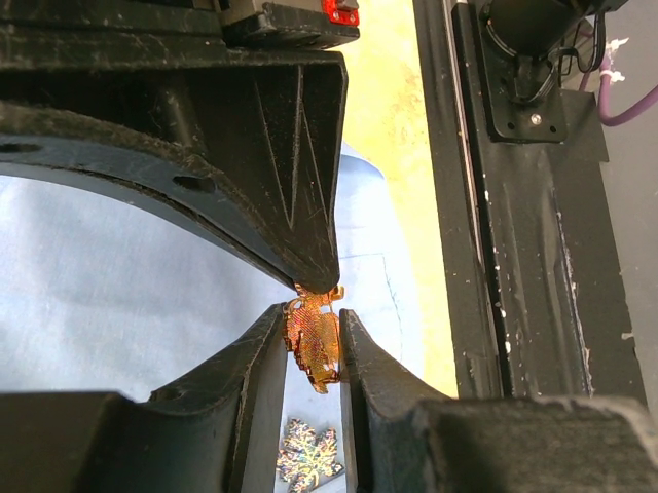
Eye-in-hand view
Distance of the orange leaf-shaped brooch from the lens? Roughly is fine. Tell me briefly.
140 mm, roughly.
